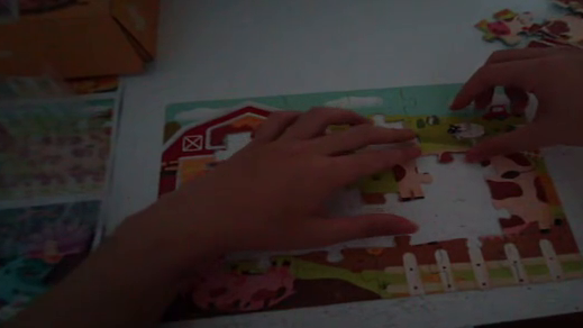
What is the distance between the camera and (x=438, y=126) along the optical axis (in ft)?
0.917

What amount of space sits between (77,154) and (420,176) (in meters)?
0.279

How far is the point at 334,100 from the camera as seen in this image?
1.028 ft

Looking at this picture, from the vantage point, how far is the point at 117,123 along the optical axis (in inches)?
13.40

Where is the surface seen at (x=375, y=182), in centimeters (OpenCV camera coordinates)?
(6.6, 1.9, 26.8)

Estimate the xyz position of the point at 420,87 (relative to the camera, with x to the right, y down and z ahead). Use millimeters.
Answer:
(117, -92, 303)

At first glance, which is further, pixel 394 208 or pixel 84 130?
pixel 84 130

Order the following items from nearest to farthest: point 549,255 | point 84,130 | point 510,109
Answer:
point 549,255 < point 510,109 < point 84,130

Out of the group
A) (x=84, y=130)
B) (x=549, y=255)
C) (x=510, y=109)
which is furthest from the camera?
(x=84, y=130)

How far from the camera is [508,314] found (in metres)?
0.205

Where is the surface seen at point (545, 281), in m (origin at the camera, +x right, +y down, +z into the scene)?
(0.179, 0.110, 0.208)

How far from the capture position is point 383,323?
0.222 meters

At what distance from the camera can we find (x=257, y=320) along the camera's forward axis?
0.791 feet

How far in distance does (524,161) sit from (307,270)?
20.4cm

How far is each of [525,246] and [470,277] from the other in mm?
53

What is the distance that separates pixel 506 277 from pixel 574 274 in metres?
0.051

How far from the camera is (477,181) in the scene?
0.252 meters

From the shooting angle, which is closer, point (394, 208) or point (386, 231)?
point (386, 231)

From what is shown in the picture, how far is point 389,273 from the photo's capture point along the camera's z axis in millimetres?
234

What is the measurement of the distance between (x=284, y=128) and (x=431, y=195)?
0.129m

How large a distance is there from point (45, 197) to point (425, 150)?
11.84 inches

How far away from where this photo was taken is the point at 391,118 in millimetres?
293
